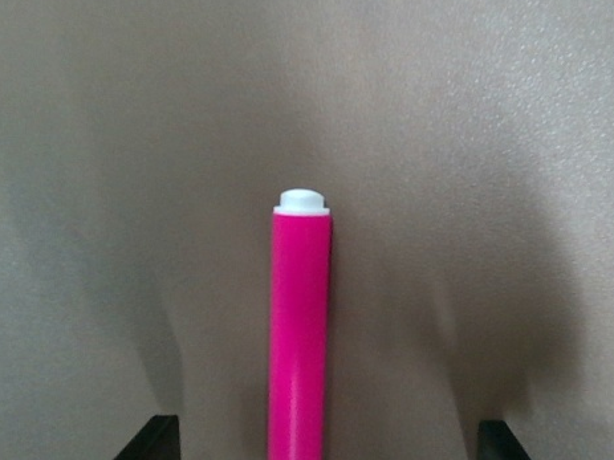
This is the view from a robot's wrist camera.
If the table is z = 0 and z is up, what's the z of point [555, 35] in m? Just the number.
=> 0.000
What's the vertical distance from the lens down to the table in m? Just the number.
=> 0.132
